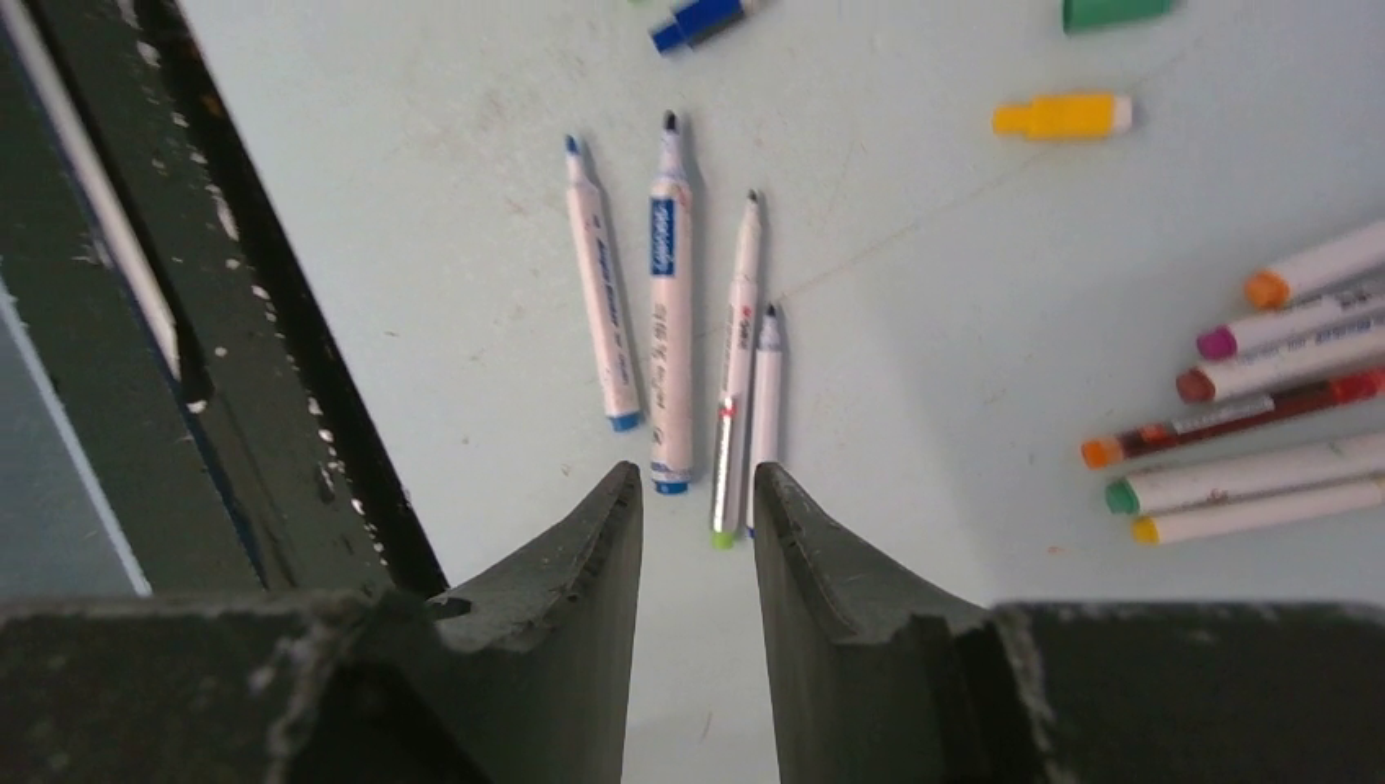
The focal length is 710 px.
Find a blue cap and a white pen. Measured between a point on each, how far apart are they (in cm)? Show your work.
Blue cap: pixel (690, 31), depth ≈ 24.5 cm
White pen: pixel (588, 221), depth ≈ 26.0 cm
Difference in the image plane ≈ 7.3 cm
Depth difference = 26.0 - 24.5 = 1.5 cm
Distance = √(difference in the image plane² + depth difference²) = √(7.3² + 1.5²) = 7.5 cm
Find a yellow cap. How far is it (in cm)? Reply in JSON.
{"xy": [1147, 531], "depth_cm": 23.8}
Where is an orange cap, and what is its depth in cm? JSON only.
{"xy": [1266, 289], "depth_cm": 22.3}
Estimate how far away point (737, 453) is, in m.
0.262
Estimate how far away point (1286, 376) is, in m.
0.224
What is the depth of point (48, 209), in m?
0.307
